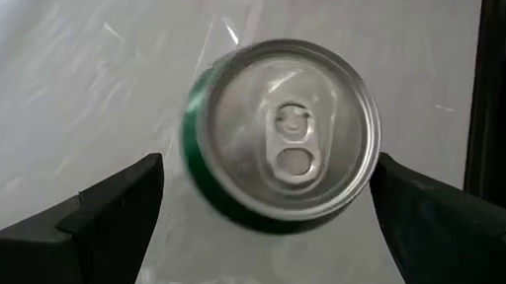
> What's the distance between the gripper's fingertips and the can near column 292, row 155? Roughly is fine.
2 cm in a straight line.
